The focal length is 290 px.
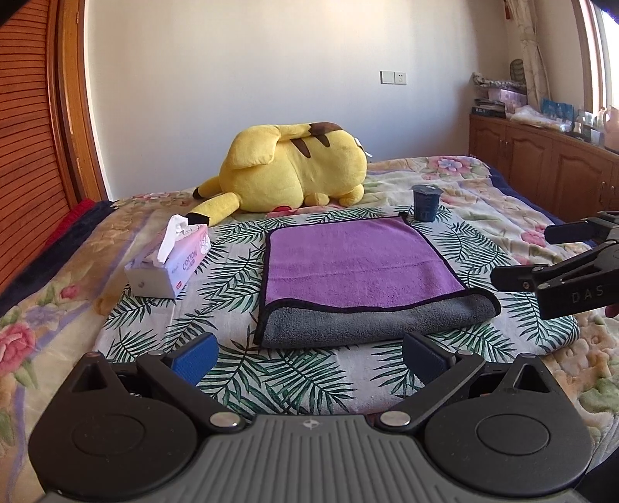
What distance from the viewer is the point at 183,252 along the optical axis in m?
0.403

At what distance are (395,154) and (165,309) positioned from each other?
1684 mm

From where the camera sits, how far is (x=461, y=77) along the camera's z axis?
4.578 feet

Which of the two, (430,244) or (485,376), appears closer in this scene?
(485,376)

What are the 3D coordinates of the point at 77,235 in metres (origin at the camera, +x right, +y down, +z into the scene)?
(-0.613, -0.085, 0.565)

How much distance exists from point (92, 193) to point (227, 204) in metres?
1.371

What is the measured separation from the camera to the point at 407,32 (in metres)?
1.240

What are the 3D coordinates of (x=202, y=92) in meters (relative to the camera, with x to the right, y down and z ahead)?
(-0.623, -0.999, 1.327)

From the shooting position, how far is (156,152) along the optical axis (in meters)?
1.463

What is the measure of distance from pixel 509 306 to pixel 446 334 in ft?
0.401

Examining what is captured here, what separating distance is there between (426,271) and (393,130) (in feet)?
4.915

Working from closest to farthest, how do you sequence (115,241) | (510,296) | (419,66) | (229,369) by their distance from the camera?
(229,369)
(510,296)
(115,241)
(419,66)

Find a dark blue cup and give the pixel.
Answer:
(426, 201)

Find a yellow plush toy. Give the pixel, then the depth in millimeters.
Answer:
(298, 170), 677 millimeters

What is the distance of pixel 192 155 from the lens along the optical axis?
151.8 cm

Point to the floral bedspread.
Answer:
[58,367]

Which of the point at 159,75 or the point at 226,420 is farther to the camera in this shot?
the point at 159,75

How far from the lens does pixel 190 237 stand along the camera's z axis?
43.8 centimetres

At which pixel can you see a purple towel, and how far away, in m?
(358,263), 0.429 m

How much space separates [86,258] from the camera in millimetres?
493

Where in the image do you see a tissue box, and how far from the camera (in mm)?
(170, 259), 377 mm

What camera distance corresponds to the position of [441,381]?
7.5 cm
